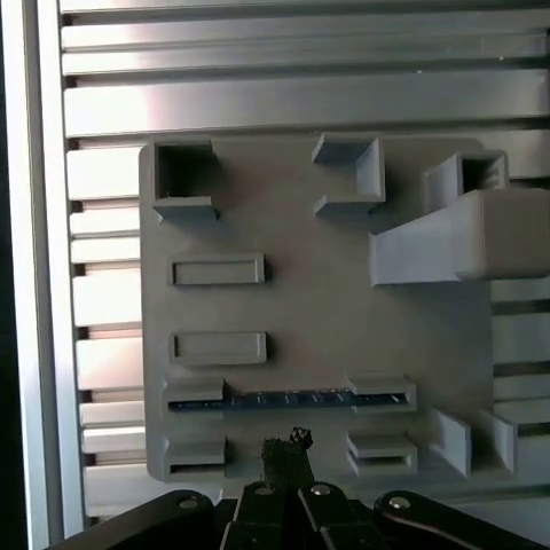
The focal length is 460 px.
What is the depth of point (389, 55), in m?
0.29
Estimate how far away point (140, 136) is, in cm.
28.6
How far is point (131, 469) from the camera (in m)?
0.28
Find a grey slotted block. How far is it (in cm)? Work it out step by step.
Pixel: (466, 241)
Endpoints: (460, 197), (464, 279)
Apparent size = √((464 - 460)² + (279 - 197)²) = 82 px
Real size ≈ 2.8 cm
Distance = focal length × real size / apparent size = 460 × 2.8 / 82 = 15.7 cm
